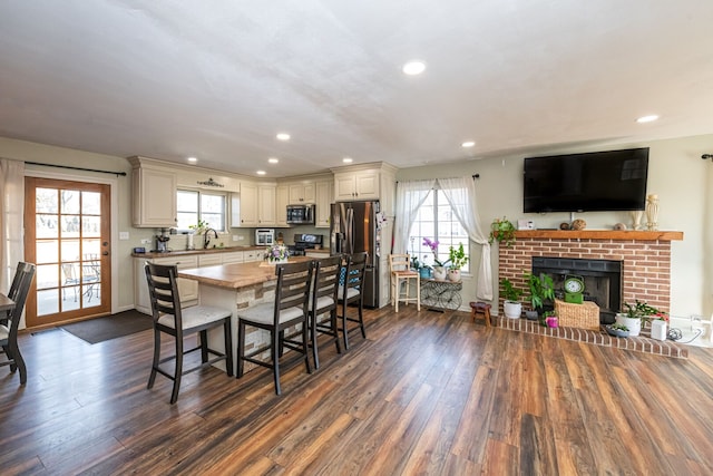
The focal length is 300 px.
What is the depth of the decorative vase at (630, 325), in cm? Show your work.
Opposite edges: (615, 322), (641, 322)
Actual span ≈ 30.0 cm
Apparent span = 641 − 615 = 26 px
Depth = focal length × actual span / apparent span = 300 × 30.0 / 26 = 346.2 cm
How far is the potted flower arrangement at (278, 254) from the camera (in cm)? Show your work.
Opposite edges: (264, 254), (289, 254)
Actual span ≈ 26.9 cm
Apparent span = 289 − 264 = 25 px
Depth = focal length × actual span / apparent span = 300 × 26.9 / 25 = 322.8 cm
